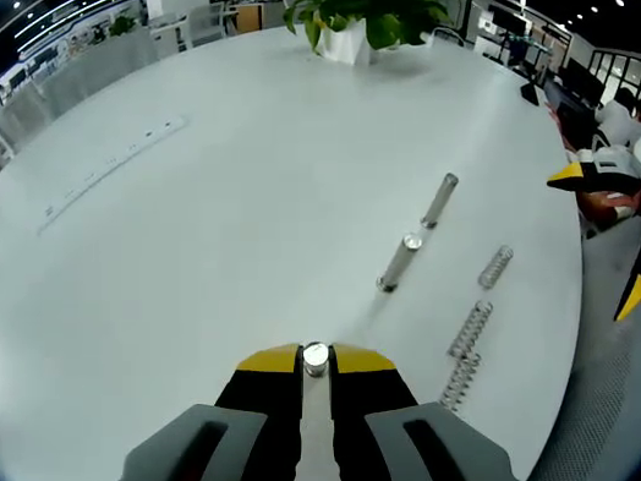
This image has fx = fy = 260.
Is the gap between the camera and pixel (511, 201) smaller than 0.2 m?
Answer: Nope
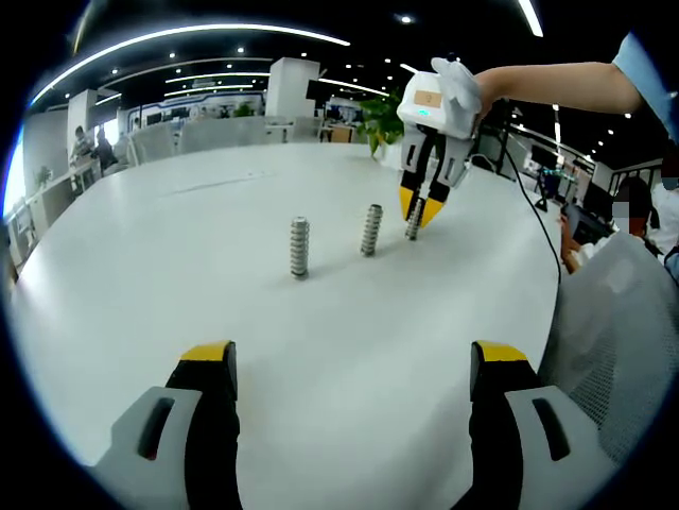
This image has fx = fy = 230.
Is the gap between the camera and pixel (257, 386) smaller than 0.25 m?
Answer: Yep
